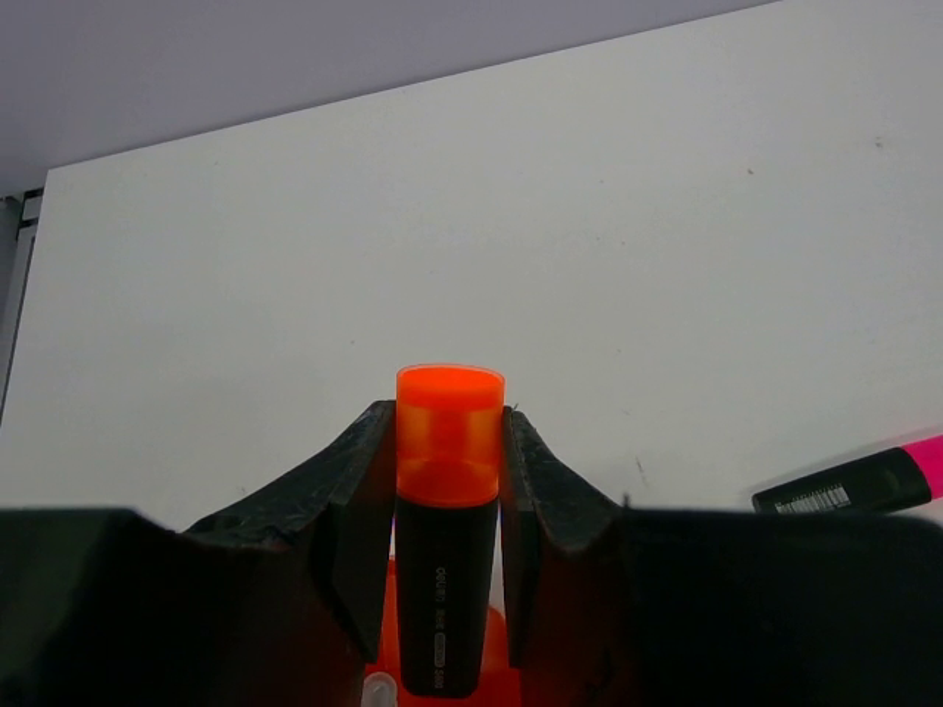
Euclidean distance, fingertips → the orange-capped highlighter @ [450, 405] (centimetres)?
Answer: 2.2 centimetres
